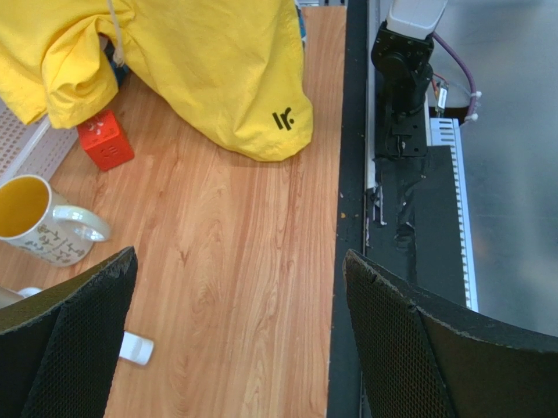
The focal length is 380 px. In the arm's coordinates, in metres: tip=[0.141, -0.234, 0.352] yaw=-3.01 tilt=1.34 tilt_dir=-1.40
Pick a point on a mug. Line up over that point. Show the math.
Mug: pixel (51, 228)
Spot straight below the gripper: (287, 354)
Gap right in the image: about -0.275 m
Gap up in the image: about 0.135 m
Image right, in the arm's axes = (cos(yaw), sin(yaw)) = (cos(-3.01), sin(-3.01)) = (-0.991, -0.131)
Image up, in the arm's axes = (-sin(yaw), cos(yaw)) = (0.131, -0.991)
Move = gap right * image right + gap up * image up = -0.275 * (-0.991, -0.131) + 0.135 * (0.131, -0.991) = (0.290, -0.098) m
Target = tip + move = (0.141, -0.234) + (0.290, -0.098) = (0.431, -0.332) m
Length of the move = sqrt(0.290^2 + (-0.098)^2) = 0.306 m
Lined up before moving (within 0.02 m)? 0.306 >= 0.02, so no
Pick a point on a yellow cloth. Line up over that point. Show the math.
Yellow cloth: pixel (214, 50)
Spot straight below the gripper: (287, 354)
Gap right in the image: about -0.067 m
Gap up in the image: about 0.338 m
Image right, in the arm's axes = (cos(yaw), sin(yaw)) = (cos(-3.01), sin(-3.01)) = (-0.991, -0.131)
Image up, in the arm's axes = (-sin(yaw), cos(yaw)) = (0.131, -0.991)
Move = gap right * image right + gap up * image up = -0.067 * (-0.991, -0.131) + 0.338 * (0.131, -0.991) = (0.111, -0.326) m
Target = tip + move = (0.141, -0.234) + (0.111, -0.326) = (0.252, -0.560) m
Length of the move = sqrt(0.111^2 + (-0.326)^2) = 0.344 m
Lined up before moving (within 0.02 m)? 0.344 >= 0.02, so no
